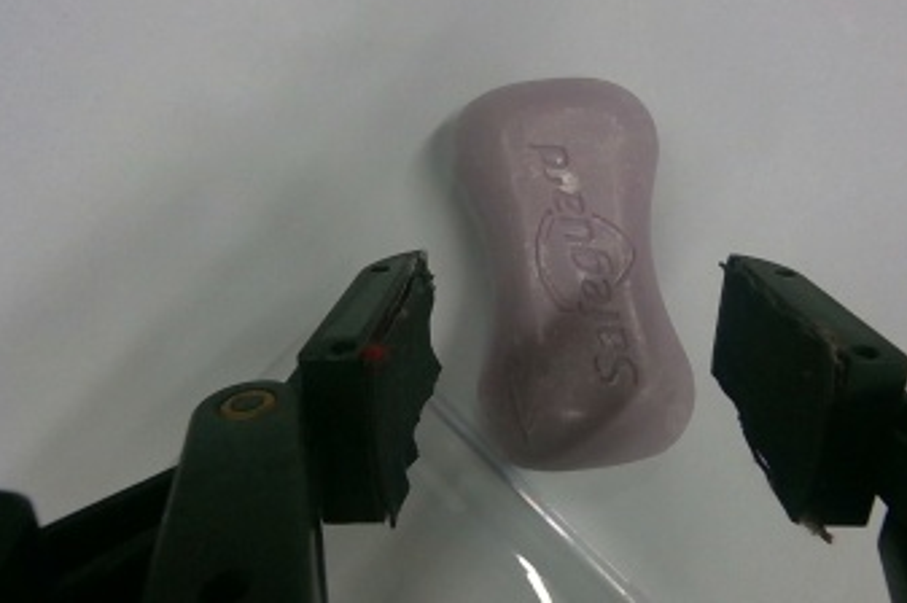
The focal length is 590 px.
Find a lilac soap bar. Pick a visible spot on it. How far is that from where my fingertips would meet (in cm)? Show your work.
Where the fingertips would meet: at (572, 319), depth ≈ 11.4 cm
Lilac soap bar: at (588, 372), depth ≈ 12.6 cm
Forward = object depth − fingertip depth = 12.6 − 11.4 = 1.2 cm
Right of the fingertips ≈ 0.5 cm
Down from the fingertips ≈ 1.2 cm
Total distance = √(forward² + right² + down²) = √(1.2² + 0.5² + 1.2²) = 1.8 cm
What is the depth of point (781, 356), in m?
0.083
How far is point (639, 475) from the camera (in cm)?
15.5
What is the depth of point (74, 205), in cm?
15.3
